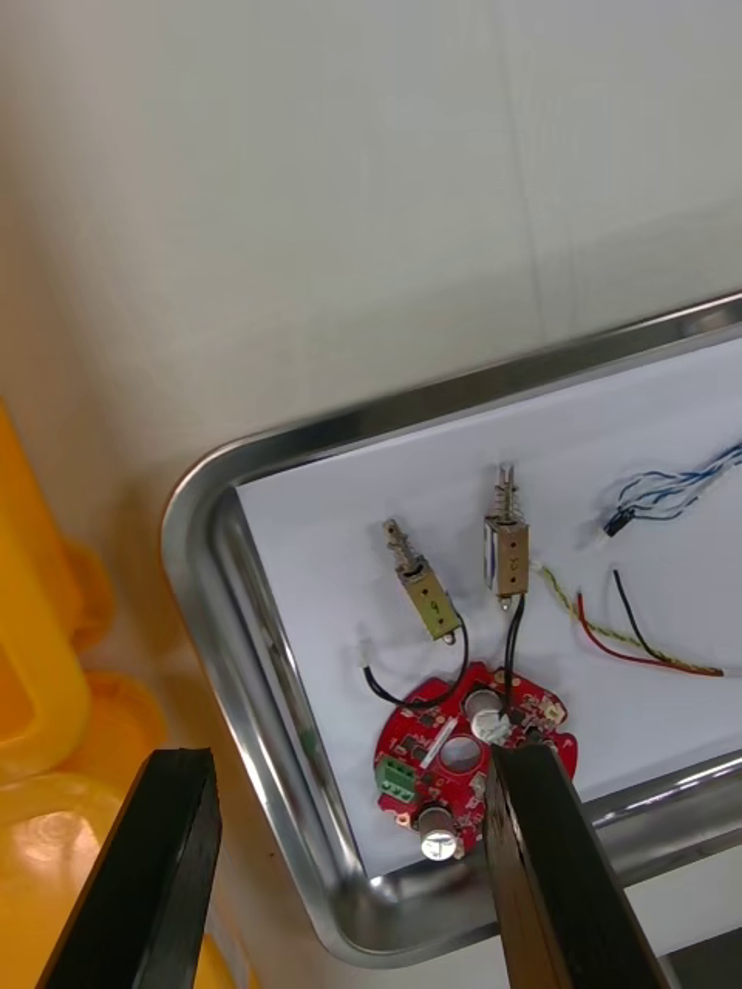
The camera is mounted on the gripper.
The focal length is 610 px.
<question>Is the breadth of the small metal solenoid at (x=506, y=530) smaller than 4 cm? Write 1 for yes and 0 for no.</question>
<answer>1</answer>
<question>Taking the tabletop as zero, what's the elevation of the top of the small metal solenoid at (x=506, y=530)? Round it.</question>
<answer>2 cm</answer>
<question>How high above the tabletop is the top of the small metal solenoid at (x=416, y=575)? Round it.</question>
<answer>2 cm</answer>
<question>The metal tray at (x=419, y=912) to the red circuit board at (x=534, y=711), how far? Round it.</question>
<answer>11 cm</answer>
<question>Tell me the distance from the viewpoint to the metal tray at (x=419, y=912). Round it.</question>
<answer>28 cm</answer>
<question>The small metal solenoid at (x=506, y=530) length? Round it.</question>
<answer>6 cm</answer>
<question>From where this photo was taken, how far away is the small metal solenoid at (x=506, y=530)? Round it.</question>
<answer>24 cm</answer>
